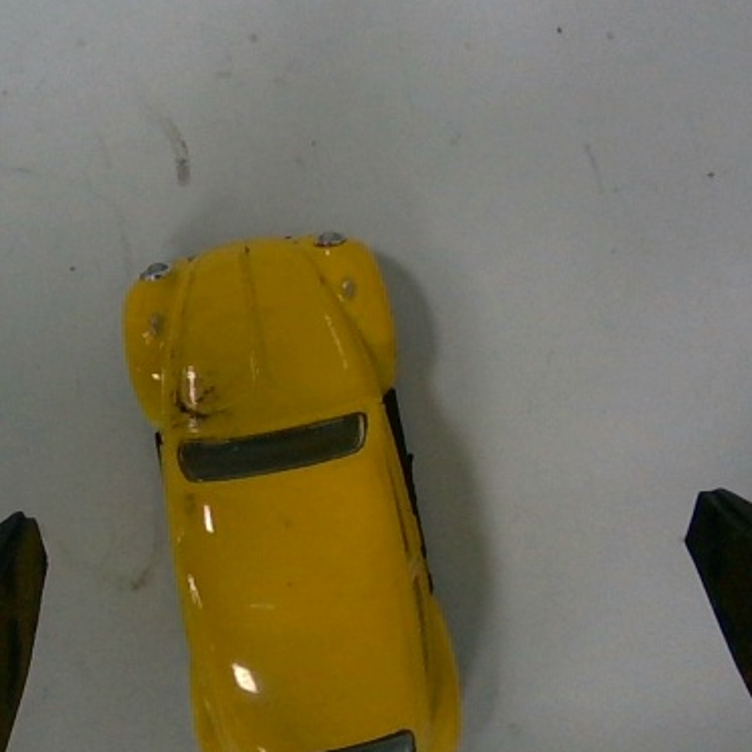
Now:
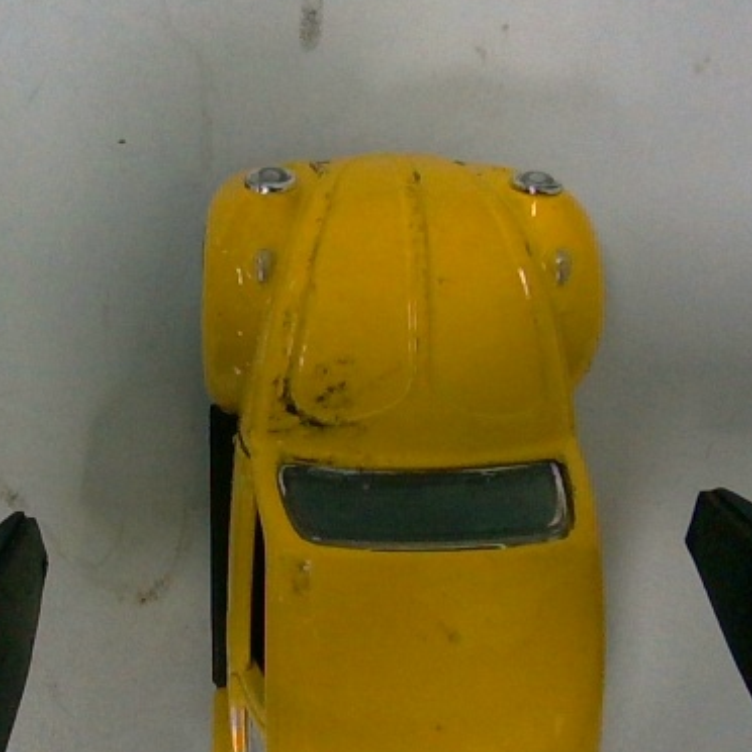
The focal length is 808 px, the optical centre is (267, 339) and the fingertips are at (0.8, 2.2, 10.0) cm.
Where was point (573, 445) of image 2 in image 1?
[373, 401]
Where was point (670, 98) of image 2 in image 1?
[437, 165]
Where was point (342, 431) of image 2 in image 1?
[217, 417]
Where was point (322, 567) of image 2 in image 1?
[203, 496]
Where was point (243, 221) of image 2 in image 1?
[142, 300]
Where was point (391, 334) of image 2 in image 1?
[238, 350]
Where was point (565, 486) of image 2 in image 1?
[364, 425]
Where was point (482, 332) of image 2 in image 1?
[290, 339]
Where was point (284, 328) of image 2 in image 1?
[171, 360]
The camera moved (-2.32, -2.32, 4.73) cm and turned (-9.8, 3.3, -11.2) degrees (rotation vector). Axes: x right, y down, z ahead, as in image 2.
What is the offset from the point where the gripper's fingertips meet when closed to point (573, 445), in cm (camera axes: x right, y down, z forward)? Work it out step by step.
Match in image 1: (373, 401)
Lens distortion: small
Without the rotation = (373, 401) rotated by (9.8, -3.3, 11.2) degrees = (326, 278)
Parallax in x = 326 - 573 = -247 px
Pixels from centre = 326 - 267 = 59 px
Depth = (focal length * move right - pixels from centre * move ahead) / parallax = (808 * (-2.32) - 59 * 4.73) / (-247) = (-1874.56 - 279.07) / (-247) = -2153.63 / (-247) = 8.7 cm
Right of the camera = (x - centre x) * depth / focal length = (573 - 267) * 8.7 / 808 = 3.3 cm
Down from the camera = (y - centre y) * depth / focal length = (445 - 339) * 8.7 / 808 = 1.1 cm
From the fingertips = (right, down, depth) - fingertips = (3.3, 1.1, 8.7) - (0.8, 2.2, 10.0) = (2.5, -1.1, -1.3) cm
If I closed now, would that point be between the fingertips? maybe
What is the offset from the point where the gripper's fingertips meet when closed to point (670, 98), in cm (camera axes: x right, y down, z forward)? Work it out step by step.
Match in image 1: (437, 165)
Lens distortion: small
Without the rotation = (437, 165) rotated by (9.8, -3.3, 11.2) degrees = (442, 51)
Parallax in x = 442 - 670 = -228 px
Pixels from centre = 442 - 267 = 175 px
Depth = (focal length * move right - pixels from centre * move ahead) / parallax = (808 * (-2.32) - 175 * 4.73) / (-228) = (-1874.56 - 827.75) / (-228) = -2702.31 / (-228) = 11.9 cm
Right of the camera = (x - centre x) * depth / focal length = (670 - 267) * 11.9 / 808 = 5.9 cm
Down from the camera = (y - centre y) * depth / focal length = (98 - 339) * 11.9 / 808 = -3.5 cm
From the fingertips = (right, down, depth) - fingertips = (5.9, -3.5, 11.9) - (0.8, 2.2, 10.0) = (5.1, -5.7, 1.9) cm
If I closed now, would that point be between the fingertips? no
